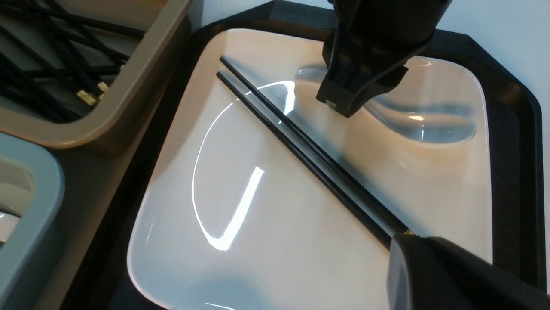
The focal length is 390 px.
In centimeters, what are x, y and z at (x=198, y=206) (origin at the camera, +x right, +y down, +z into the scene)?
(-5.7, 3.4, 28.3)

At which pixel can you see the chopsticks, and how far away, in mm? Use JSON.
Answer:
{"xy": [300, 153], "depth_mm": 298}

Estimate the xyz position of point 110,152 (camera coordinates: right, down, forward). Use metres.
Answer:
(-0.124, -0.005, 0.291)

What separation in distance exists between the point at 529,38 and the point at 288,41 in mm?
217

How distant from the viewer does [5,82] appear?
1.081ft

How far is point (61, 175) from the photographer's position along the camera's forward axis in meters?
0.214

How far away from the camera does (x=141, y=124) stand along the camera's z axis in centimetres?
30.9

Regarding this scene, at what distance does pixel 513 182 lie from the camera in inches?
11.53

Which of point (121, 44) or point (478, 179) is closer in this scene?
point (478, 179)

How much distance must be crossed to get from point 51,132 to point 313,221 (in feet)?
0.579

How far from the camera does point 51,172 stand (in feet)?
0.697

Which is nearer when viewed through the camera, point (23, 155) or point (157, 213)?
point (23, 155)

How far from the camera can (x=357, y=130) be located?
1.016 ft

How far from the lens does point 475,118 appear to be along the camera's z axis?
12.26 inches

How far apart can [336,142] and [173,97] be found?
5.42 inches

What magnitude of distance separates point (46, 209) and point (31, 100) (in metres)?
0.156

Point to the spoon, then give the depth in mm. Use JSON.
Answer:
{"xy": [429, 125], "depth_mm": 311}

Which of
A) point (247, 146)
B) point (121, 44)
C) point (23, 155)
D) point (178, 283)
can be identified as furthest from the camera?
point (121, 44)

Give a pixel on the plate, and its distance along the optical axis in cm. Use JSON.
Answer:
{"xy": [266, 241], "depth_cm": 27.3}

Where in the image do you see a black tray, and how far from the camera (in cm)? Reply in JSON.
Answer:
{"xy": [509, 141], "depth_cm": 30.7}

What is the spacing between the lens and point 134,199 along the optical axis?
28.5cm
